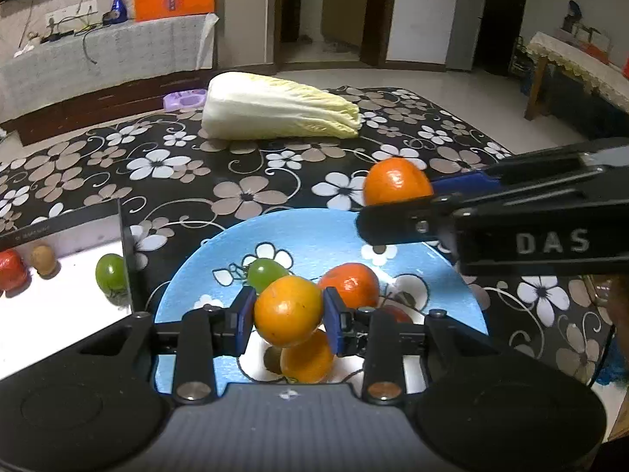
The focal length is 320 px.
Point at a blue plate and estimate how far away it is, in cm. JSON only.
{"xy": [308, 241], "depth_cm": 24.8}
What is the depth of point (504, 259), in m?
0.071
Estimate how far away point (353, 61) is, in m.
2.586
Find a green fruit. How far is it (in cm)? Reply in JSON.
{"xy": [263, 272], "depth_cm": 21.0}
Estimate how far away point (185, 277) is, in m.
0.198
